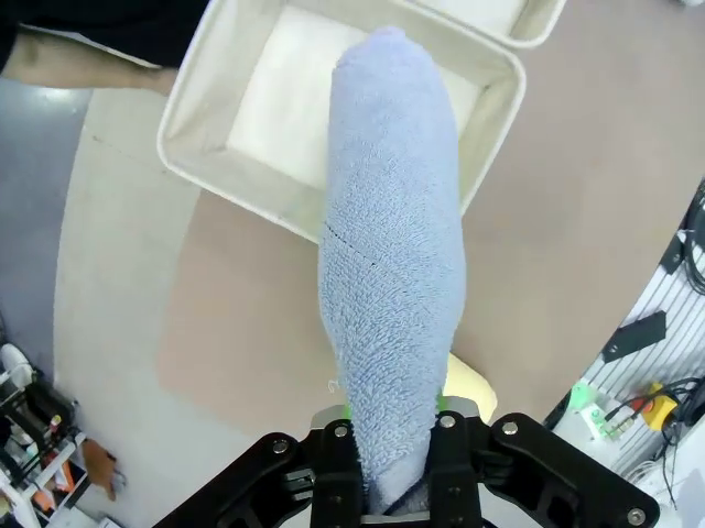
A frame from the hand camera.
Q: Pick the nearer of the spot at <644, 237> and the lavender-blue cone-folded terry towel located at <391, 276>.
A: The lavender-blue cone-folded terry towel located at <391, 276>, I think.
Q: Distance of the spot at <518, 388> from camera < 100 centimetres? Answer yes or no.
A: Yes
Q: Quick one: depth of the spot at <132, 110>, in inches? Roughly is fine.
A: Looks like 52 inches.
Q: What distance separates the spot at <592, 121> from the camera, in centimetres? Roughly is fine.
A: Close to 40 centimetres.
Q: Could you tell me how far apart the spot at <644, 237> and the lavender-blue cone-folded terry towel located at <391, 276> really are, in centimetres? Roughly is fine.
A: I'd say 49 centimetres.
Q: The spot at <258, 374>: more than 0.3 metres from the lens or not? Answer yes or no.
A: Yes
